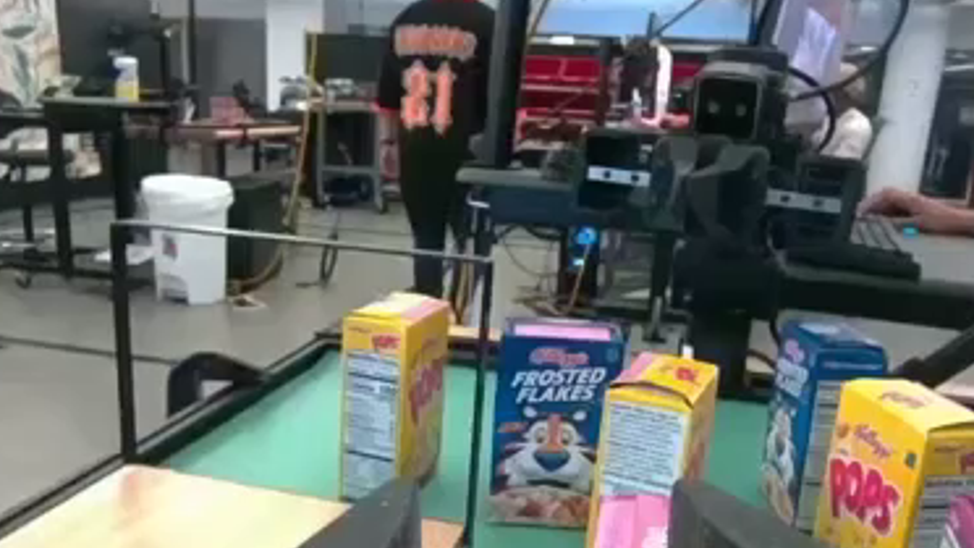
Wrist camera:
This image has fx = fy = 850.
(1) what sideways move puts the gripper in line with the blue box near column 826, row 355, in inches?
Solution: 7.8in right.
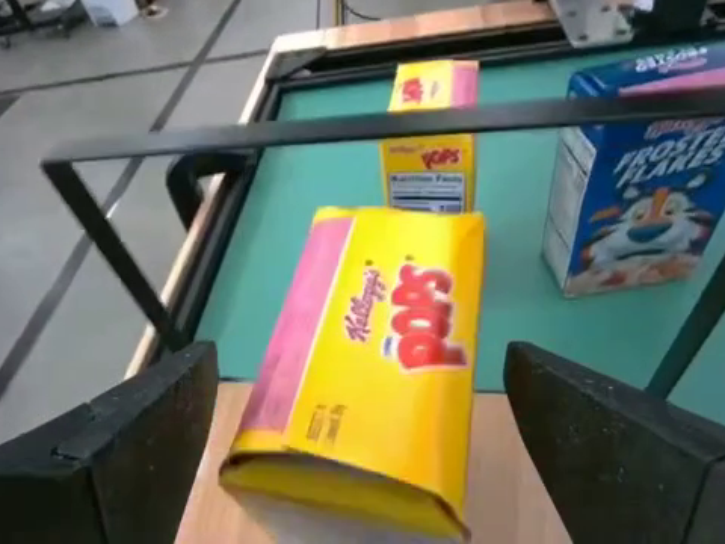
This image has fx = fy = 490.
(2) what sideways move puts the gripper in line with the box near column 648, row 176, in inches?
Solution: 5.6in right.
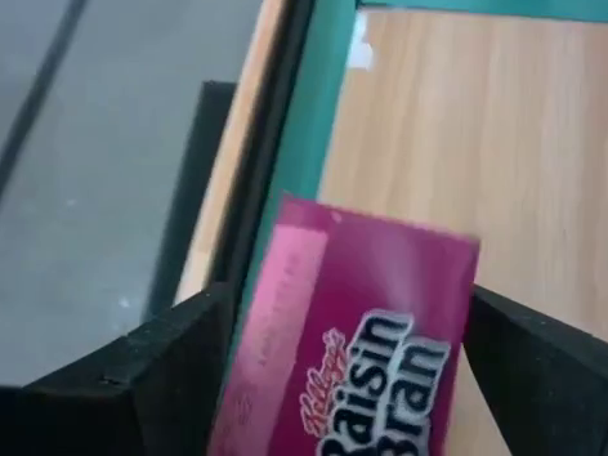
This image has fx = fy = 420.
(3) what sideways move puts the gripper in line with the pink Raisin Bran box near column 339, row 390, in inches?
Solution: 0.2in left.
